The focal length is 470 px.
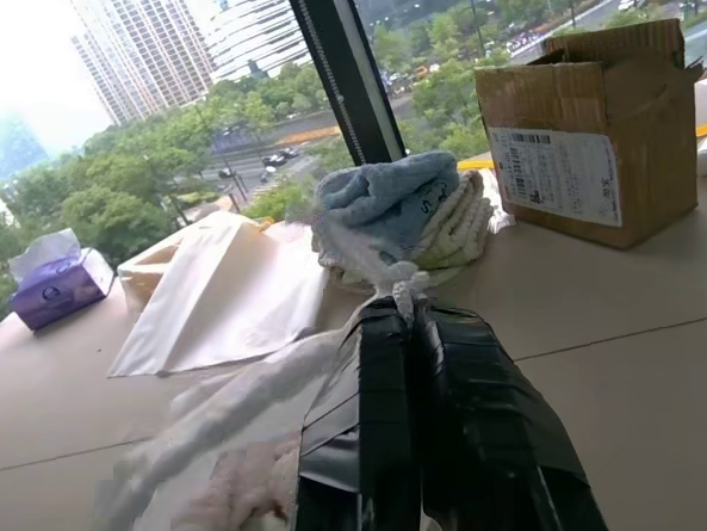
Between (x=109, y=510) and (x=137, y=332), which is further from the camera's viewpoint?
(x=137, y=332)

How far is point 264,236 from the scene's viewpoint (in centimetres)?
54.5

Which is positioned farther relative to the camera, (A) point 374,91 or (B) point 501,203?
(A) point 374,91

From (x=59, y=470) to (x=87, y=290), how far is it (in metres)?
0.36

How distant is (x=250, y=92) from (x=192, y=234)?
0.46 m

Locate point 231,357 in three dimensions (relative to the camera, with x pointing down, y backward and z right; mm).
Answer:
(80, -407, -104)

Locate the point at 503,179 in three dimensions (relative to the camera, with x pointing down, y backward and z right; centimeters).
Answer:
(-7.6, -41.6, 13.4)

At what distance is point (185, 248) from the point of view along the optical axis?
0.54 metres

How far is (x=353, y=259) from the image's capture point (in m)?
0.39

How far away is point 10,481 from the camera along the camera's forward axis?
388 millimetres

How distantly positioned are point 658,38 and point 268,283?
370mm

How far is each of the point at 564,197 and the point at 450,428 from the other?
1.129ft

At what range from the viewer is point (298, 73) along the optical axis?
2.941 feet

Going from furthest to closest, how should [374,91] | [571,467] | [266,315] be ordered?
[374,91], [266,315], [571,467]

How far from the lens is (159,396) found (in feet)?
1.30

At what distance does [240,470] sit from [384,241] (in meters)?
0.20

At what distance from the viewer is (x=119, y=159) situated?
96.6 cm

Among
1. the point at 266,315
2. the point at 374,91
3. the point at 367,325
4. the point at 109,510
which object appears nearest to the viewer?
the point at 367,325

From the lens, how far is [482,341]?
0.236ft

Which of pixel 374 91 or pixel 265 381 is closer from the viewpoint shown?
pixel 265 381

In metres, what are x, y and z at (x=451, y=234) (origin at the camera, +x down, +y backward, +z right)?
(-0.025, -0.392, 0.082)

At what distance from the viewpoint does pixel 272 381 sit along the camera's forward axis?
0.32 meters
